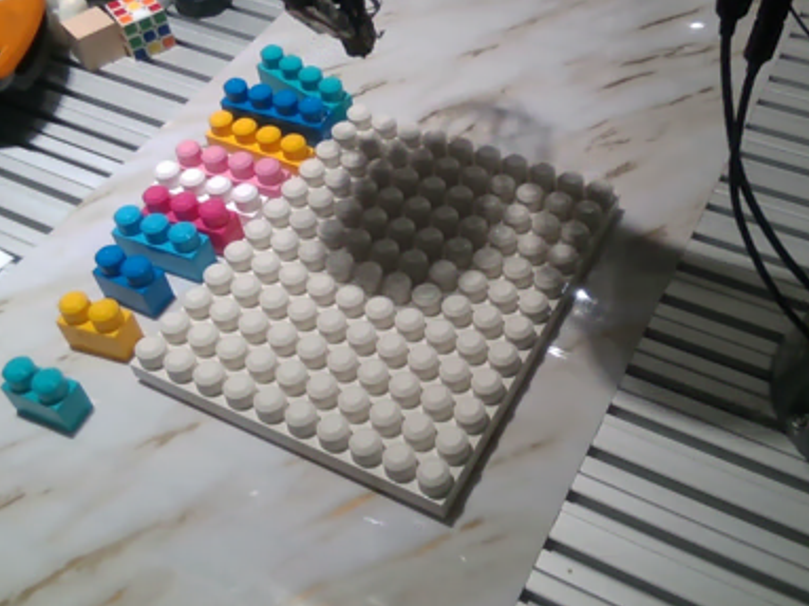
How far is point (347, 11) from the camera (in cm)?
78.6
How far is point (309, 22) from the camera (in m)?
0.763
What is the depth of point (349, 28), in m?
0.800
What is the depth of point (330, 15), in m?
0.757
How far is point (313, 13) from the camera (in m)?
0.745
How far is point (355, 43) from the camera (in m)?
0.811
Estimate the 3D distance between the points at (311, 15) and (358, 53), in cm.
7.5
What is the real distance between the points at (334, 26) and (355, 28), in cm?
3.7
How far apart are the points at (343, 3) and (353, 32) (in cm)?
3.3
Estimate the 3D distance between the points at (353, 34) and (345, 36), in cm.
0.7
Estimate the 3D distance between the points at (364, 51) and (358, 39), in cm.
1.4
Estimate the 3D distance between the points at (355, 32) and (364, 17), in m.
0.018
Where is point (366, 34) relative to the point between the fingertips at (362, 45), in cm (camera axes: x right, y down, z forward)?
0.4, -0.8, -0.3
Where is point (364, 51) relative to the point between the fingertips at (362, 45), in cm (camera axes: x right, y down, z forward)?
0.3, 0.8, -1.1
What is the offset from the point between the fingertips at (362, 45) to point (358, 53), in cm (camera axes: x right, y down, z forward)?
-0.2, 1.0, -1.5
